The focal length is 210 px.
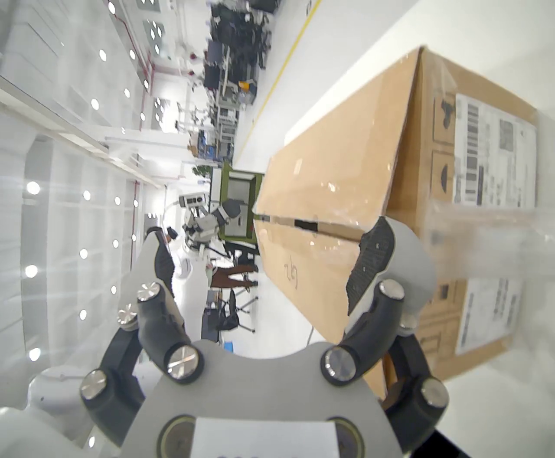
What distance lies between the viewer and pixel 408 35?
0.297 metres

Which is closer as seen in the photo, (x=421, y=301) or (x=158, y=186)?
(x=421, y=301)

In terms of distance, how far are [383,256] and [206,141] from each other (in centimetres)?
641.1

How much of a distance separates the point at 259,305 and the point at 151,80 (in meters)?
7.075

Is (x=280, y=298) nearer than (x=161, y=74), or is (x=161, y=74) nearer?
(x=280, y=298)

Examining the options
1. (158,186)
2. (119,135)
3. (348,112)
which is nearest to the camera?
(348,112)

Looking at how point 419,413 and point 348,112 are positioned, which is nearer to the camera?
point 419,413

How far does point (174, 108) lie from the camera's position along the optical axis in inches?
243.07

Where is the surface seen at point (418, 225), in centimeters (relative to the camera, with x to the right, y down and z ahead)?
(9.3, 0.2, 12.5)

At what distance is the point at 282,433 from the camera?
0.043 meters

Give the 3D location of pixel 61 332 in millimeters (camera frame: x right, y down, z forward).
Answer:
(-4391, 2333, 4025)

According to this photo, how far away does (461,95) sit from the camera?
0.401 feet

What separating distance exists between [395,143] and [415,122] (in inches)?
0.67

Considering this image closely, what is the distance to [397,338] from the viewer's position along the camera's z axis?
75mm

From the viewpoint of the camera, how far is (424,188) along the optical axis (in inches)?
4.88

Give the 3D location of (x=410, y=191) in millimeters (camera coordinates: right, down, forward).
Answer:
(89, -20, 127)

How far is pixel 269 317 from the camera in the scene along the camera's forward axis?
2.726 m

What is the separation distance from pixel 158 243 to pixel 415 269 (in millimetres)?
115

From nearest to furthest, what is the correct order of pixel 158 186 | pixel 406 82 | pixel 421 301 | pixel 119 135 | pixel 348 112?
pixel 421 301 → pixel 406 82 → pixel 348 112 → pixel 119 135 → pixel 158 186

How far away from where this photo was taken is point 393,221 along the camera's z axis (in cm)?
9.2

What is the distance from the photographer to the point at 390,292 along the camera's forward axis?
0.229 feet

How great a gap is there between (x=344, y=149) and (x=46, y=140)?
5948 millimetres

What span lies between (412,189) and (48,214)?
585.2 cm
